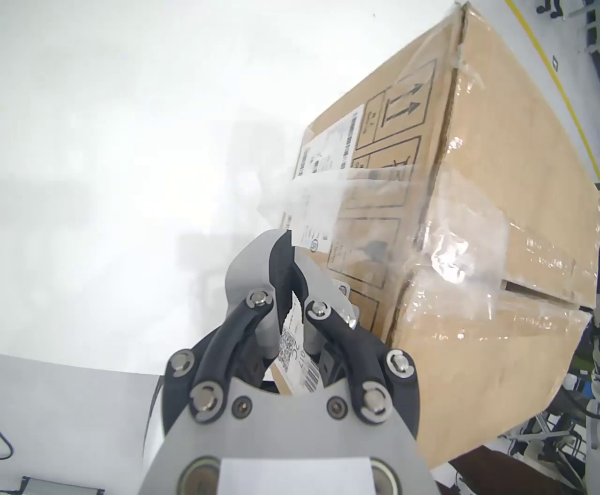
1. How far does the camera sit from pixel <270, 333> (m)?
0.090
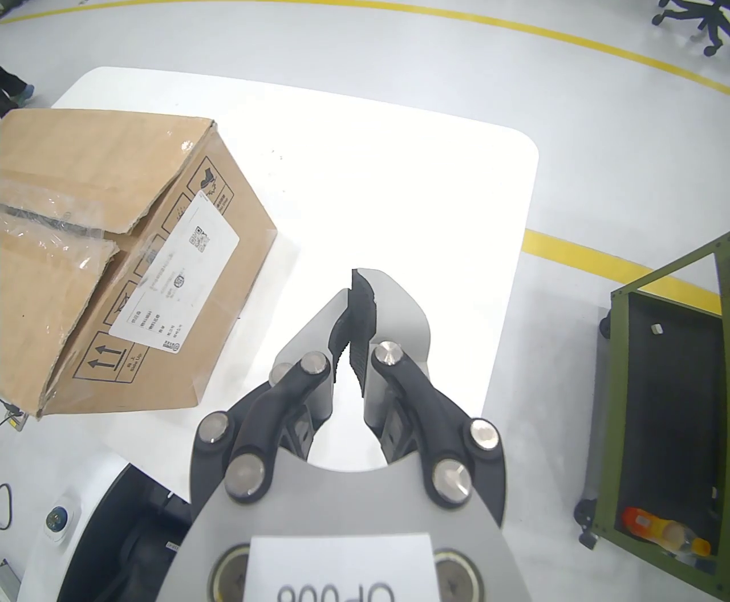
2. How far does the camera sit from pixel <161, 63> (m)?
1.613
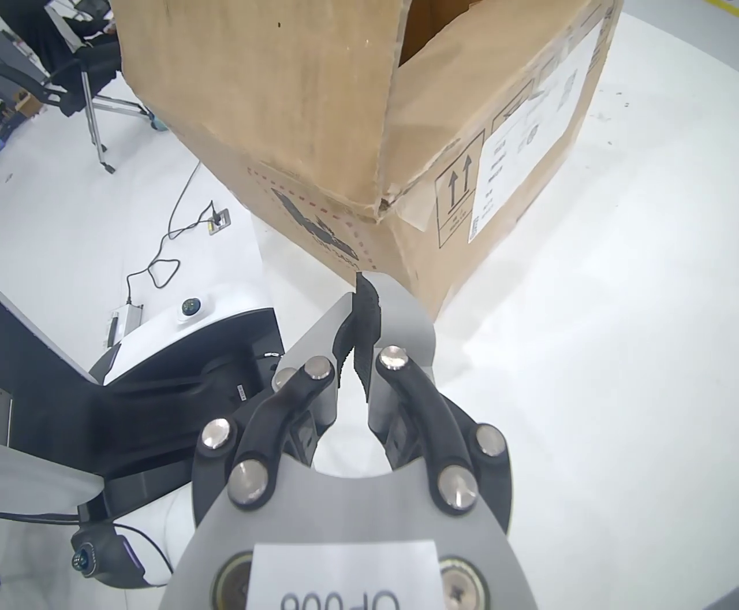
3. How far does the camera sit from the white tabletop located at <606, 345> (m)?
0.198
